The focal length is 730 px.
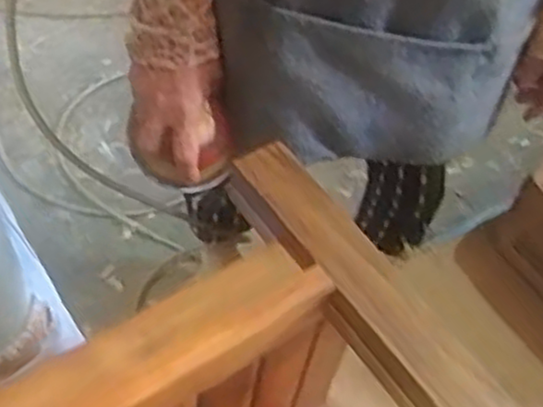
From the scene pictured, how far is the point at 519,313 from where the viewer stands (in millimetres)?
893

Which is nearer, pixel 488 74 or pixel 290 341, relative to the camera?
pixel 290 341

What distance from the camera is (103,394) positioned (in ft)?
1.427

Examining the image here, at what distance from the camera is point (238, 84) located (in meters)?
0.671

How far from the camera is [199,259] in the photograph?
4.197ft

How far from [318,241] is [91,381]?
0.584 ft

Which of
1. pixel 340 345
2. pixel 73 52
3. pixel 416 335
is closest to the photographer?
pixel 416 335

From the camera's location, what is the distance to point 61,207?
4.400 feet

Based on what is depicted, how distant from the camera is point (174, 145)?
0.661 metres

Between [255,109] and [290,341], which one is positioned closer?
[290,341]

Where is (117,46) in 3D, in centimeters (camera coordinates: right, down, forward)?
(-33.0, -33.7, 160.1)

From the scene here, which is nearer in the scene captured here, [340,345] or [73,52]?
[340,345]

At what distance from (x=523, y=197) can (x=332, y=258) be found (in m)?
0.416

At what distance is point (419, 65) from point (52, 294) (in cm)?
40.7

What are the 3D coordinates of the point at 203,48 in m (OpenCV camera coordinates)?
(-0.057, -0.132, 0.631)

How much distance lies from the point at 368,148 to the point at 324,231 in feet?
0.701

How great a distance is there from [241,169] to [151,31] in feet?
0.508

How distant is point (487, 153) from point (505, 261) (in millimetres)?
725

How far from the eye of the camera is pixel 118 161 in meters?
1.463

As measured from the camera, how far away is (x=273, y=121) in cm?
66.5

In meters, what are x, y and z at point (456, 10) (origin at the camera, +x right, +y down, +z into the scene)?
(0.152, -0.157, 0.601)

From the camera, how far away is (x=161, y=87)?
63.9 centimetres

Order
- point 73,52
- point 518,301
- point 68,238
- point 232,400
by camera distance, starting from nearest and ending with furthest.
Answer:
point 232,400 → point 518,301 → point 68,238 → point 73,52
